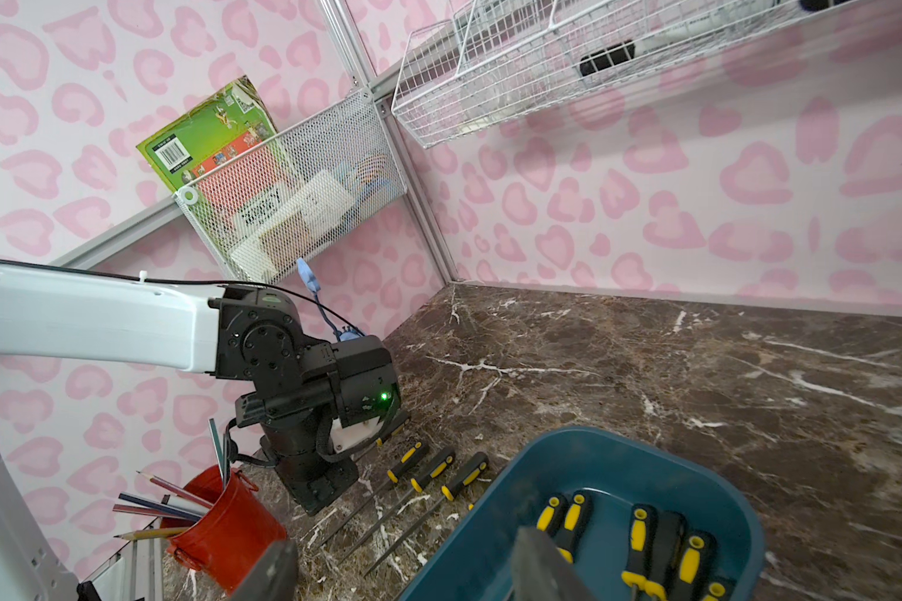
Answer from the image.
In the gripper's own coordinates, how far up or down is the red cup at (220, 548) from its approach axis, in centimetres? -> 30.2 cm down
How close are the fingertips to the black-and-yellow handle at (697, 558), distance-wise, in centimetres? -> 28.8 cm
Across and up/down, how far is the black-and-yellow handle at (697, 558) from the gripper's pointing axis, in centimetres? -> 20.5 cm to the right and 16.2 cm down
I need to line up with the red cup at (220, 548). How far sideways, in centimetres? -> 20.0 cm to the left
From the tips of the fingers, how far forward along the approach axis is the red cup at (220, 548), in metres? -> 0.230 m
